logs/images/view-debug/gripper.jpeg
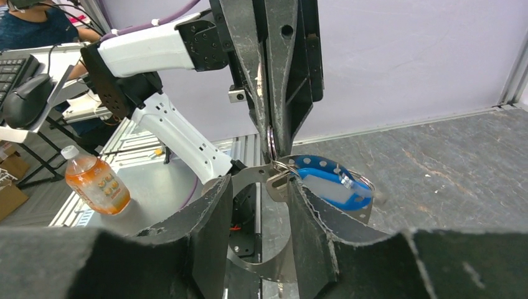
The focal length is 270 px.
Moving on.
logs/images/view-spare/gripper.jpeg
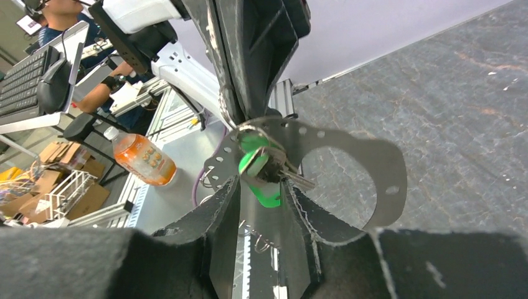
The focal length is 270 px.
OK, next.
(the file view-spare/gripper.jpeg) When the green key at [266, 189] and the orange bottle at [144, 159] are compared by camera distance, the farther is the orange bottle.
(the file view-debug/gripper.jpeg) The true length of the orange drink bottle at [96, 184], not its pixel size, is 0.191m.
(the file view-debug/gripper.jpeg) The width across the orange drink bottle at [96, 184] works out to 0.099m.
